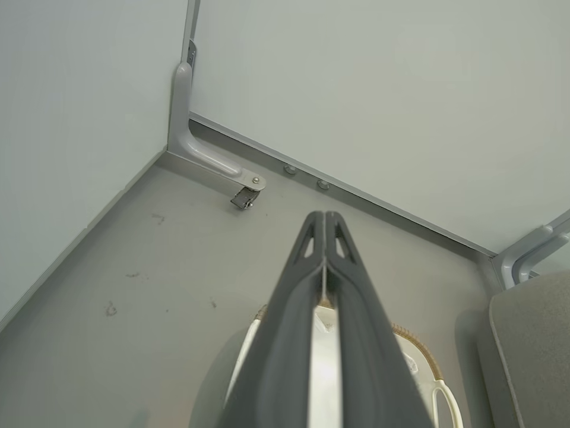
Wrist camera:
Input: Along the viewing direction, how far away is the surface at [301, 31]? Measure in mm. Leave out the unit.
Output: 508
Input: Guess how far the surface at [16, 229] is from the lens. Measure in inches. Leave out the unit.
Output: 12.0
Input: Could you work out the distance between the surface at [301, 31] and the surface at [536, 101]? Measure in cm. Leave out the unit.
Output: 46.8
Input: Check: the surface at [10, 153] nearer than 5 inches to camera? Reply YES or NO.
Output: NO
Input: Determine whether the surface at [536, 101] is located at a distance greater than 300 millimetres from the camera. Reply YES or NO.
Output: YES
